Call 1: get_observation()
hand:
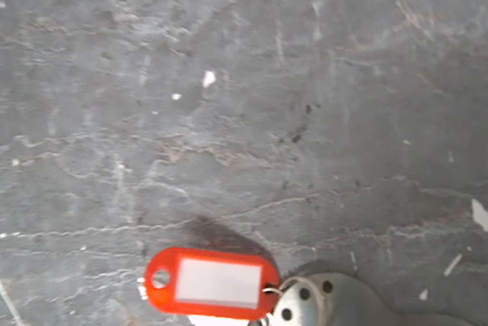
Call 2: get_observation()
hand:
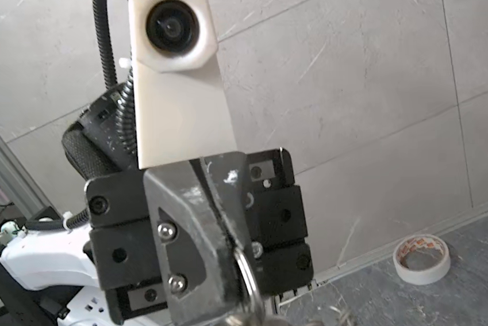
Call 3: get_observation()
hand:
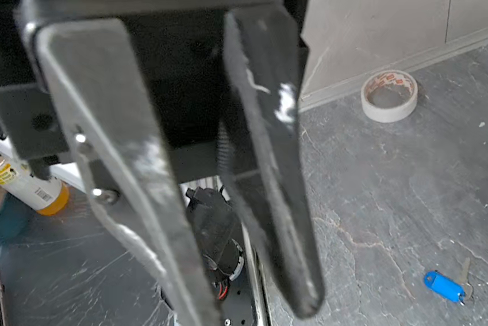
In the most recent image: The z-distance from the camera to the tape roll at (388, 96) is 65.9 cm.
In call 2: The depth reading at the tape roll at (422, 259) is 67.3 cm.
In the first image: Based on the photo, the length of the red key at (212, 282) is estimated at 4.5 cm.
